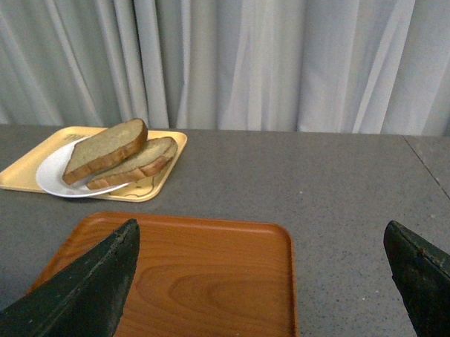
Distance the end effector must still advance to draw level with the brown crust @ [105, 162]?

32.6 centimetres.

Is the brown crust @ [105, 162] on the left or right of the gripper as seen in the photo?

Left.

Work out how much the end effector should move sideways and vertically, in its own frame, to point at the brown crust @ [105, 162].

Left by 21.9 centimetres and down by 16.3 centimetres.

